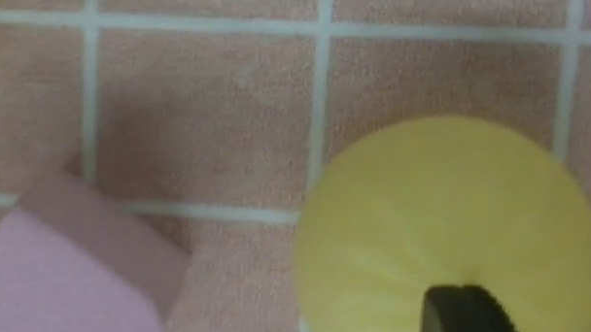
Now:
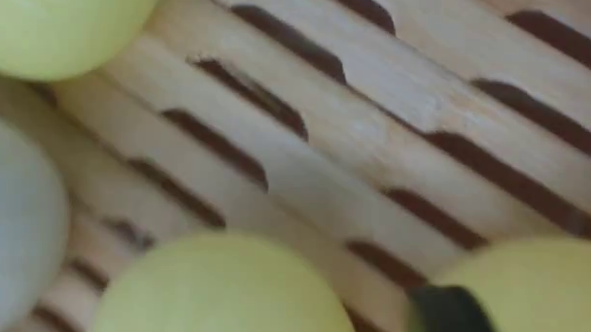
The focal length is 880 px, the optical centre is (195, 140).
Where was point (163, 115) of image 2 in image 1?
out of view
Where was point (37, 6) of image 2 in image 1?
out of view
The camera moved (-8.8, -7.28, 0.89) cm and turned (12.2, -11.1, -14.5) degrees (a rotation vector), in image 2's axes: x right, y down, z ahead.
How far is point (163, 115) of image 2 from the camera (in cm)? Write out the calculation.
In image 1: out of view, so can't triangulate
Depth: about 19.6 cm
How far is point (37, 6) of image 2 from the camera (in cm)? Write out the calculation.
In image 1: out of view, so can't triangulate
Depth: about 16.7 cm
